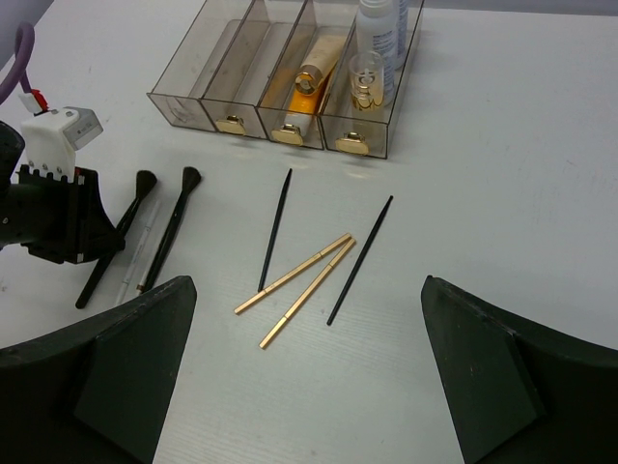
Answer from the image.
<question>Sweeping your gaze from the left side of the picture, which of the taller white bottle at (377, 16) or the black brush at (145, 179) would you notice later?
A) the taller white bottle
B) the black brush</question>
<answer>A</answer>
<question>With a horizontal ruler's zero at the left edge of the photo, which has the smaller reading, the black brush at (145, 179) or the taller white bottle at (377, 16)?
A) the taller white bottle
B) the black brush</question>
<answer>B</answer>
